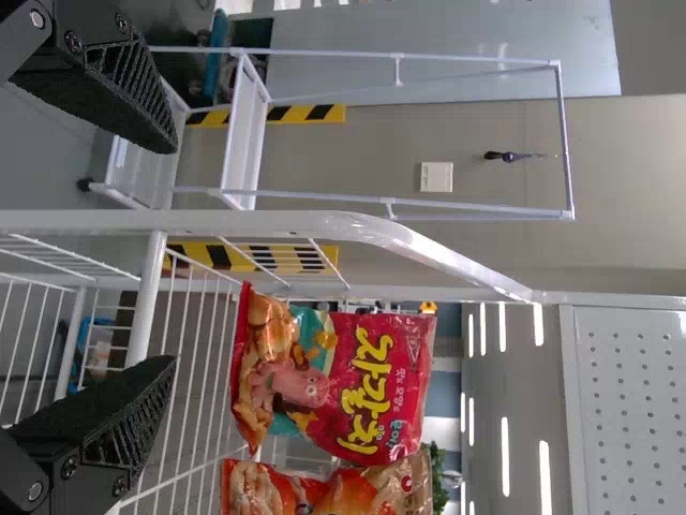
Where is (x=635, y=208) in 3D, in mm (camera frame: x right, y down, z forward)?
(1000, -153, 1424)

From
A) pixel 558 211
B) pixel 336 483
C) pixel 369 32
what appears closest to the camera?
pixel 336 483

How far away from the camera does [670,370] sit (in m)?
0.437

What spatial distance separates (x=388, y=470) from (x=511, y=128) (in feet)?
4.890

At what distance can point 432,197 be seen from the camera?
1.559 meters

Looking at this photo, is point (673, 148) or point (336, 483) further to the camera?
point (673, 148)

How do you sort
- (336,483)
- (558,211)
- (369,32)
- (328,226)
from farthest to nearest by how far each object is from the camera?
(369,32) > (558,211) > (336,483) > (328,226)

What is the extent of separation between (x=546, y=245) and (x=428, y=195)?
17.44 inches

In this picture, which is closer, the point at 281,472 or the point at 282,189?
the point at 281,472

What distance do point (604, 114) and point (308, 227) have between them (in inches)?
66.15

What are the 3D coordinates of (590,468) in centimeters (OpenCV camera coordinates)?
(25.3, 22.0, 42.6)

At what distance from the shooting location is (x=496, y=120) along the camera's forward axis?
1.603m

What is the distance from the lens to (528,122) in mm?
1577

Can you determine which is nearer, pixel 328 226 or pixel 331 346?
pixel 328 226

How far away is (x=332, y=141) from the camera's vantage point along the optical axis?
67.01 inches

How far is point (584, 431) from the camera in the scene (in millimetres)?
435

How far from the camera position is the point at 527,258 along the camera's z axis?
144.8 cm

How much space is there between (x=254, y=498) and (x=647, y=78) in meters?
1.913

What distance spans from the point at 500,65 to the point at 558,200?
57.7 cm

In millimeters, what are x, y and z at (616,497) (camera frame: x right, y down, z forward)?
(274, 244, 417)

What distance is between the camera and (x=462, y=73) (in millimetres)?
1667

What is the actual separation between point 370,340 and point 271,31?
1.957 m

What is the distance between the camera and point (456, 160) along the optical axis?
1585 millimetres
